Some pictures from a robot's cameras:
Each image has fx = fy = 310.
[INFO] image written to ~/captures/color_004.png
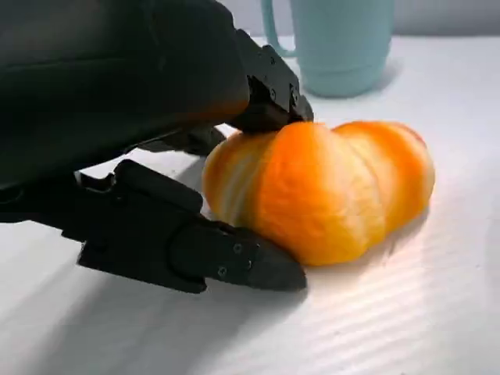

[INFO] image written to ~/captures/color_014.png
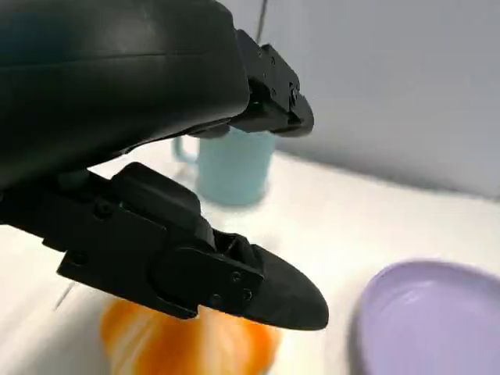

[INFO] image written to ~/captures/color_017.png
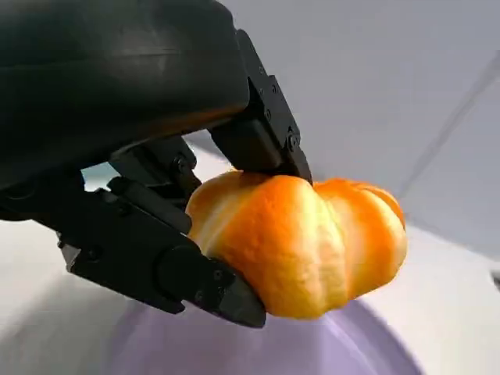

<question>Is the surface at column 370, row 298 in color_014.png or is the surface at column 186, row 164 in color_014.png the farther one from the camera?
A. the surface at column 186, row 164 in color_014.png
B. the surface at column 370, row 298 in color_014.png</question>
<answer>A.</answer>
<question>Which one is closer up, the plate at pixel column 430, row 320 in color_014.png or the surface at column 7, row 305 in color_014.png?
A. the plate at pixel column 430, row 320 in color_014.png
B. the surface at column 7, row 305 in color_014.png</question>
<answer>B.</answer>
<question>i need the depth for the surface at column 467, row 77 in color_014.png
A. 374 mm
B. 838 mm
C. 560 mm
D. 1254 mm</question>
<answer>A.</answer>
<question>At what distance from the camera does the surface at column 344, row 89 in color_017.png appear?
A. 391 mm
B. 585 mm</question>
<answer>A.</answer>
